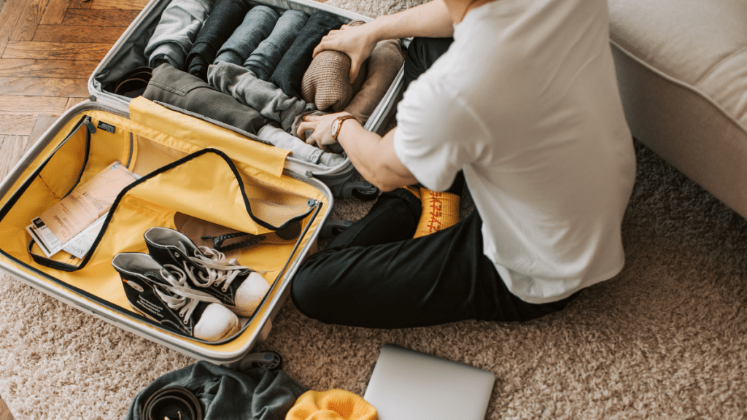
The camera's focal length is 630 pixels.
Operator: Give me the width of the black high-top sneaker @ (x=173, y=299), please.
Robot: 0.10 metres
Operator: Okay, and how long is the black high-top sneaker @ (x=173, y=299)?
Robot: 0.26 metres
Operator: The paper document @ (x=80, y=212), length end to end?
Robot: 0.24 metres
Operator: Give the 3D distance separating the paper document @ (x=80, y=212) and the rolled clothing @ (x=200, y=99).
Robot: 0.34 metres
